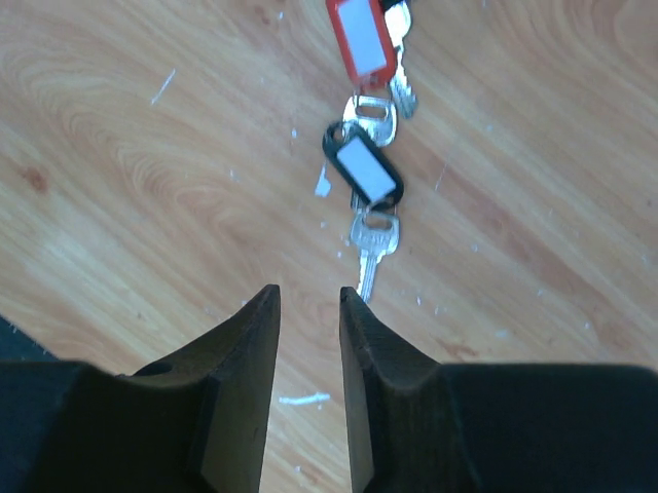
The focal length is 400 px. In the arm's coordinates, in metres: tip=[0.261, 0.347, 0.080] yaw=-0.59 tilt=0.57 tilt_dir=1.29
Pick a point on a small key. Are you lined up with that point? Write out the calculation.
Small key: at (375, 243)
Going straight down, the gripper lands at: (337, 241)
Gap right in the picture ≈ 0.020 m
Gap up in the picture ≈ 0.000 m
Picture right, in the arm's axes = (cos(yaw), sin(yaw)) = (cos(-0.59), sin(-0.59)) = (0.831, -0.556)
Picture up, in the arm's axes = (-sin(yaw), cos(yaw)) = (0.556, 0.831)
Move = gap right × picture right + gap up × picture up = 0.020 × (0.831, -0.556) + 0.000 × (0.556, 0.831) = (0.017, -0.011) m
New position = tip + move = (0.261, 0.347) + (0.017, -0.011) = (0.278, 0.336) m
Length of the move = √(0.017² + (-0.011)²) = 0.02025 m
Lined up (within 0.02 m)? 0.02025 ≥ 0.02, so no
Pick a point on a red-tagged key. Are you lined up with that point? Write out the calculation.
Red-tagged key: at (357, 20)
Going straight down, the gripper lands at: (337, 241)
Gap right in the picture ≈ 0.009 m
Gap up in the picture ≈ 0.101 m
Picture right, in the arm's axes = (cos(yaw), sin(yaw)) = (cos(-0.59), sin(-0.59)) = (0.831, -0.556)
Picture up, in the arm's axes = (-sin(yaw), cos(yaw)) = (0.556, 0.831)
Move = gap right × picture right + gap up × picture up = 0.009 × (0.831, -0.556) + 0.101 × (0.556, 0.831) = (0.064, 0.079) m
New position = tip + move = (0.261, 0.347) + (0.064, 0.079) = (0.325, 0.426) m
Length of the move = √(0.064² + 0.079²) = 0.102 m
Lined up (within 0.02 m)? 0.102 ≥ 0.02, so no
